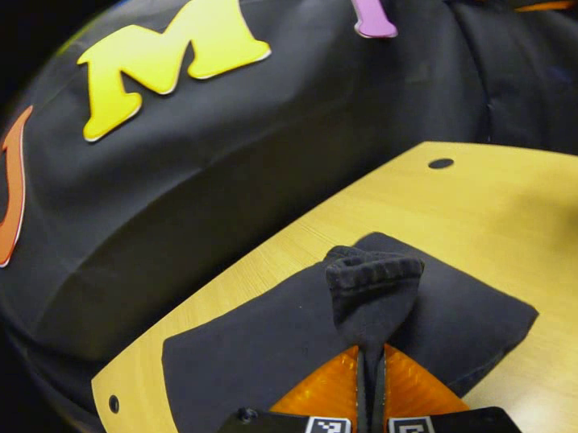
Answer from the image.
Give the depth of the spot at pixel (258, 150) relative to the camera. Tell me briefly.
The range from the camera to the spot at pixel (258, 150) is 39.4 centimeters.
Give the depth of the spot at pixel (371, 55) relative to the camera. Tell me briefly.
The range from the camera to the spot at pixel (371, 55) is 40.2 centimeters.
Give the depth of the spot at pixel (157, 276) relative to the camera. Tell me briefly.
The range from the camera to the spot at pixel (157, 276) is 36.2 centimeters.
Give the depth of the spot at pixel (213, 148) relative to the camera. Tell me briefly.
The range from the camera to the spot at pixel (213, 148) is 36.8 centimeters.
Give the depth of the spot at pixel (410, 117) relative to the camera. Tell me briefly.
The range from the camera to the spot at pixel (410, 117) is 47.3 centimeters.
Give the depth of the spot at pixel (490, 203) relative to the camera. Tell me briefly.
The range from the camera to the spot at pixel (490, 203) is 26.9 centimeters.
